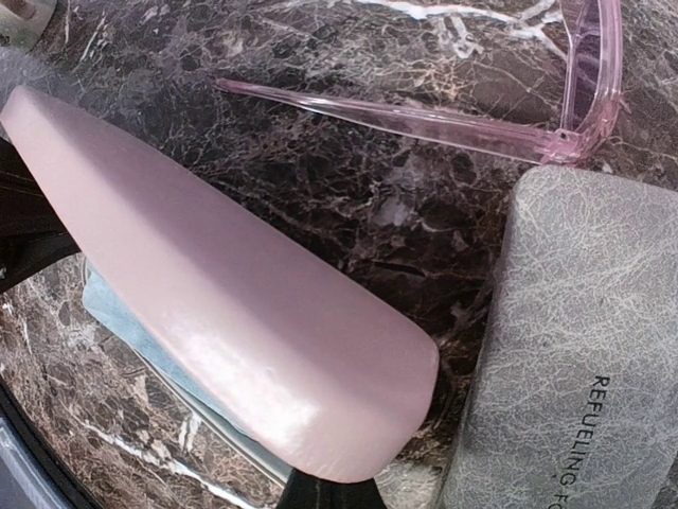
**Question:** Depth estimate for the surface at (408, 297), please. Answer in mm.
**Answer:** I'd estimate 119 millimeters.

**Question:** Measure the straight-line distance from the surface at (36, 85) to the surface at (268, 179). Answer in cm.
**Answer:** Estimated: 29 centimeters.

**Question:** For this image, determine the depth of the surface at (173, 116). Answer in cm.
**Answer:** Its depth is about 16 centimeters.

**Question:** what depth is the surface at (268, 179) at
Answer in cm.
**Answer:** That's 14 centimeters.

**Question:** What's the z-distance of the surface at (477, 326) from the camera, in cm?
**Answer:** I'd estimate 11 centimeters.

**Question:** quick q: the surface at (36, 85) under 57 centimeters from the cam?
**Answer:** yep

